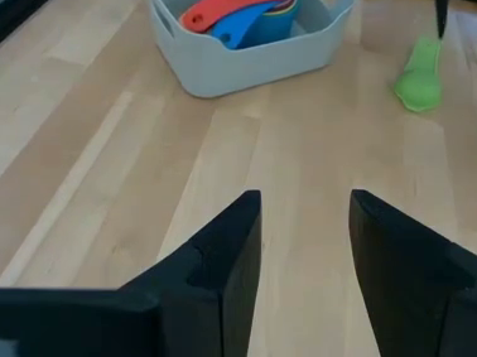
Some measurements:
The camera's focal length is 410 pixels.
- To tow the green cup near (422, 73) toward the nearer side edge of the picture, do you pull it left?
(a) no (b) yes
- a
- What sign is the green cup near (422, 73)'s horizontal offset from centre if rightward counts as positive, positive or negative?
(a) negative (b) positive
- b
